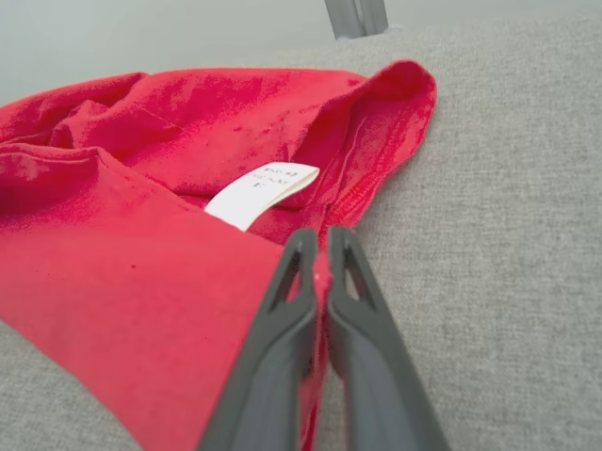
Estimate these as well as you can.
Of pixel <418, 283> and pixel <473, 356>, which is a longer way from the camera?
pixel <418, 283>

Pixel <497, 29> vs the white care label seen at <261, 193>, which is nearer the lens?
the white care label seen at <261, 193>

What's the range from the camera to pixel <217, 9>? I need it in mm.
657 mm

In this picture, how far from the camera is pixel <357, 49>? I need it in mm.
290 mm

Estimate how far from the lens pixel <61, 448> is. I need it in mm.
152 mm

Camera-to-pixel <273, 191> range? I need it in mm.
158 mm

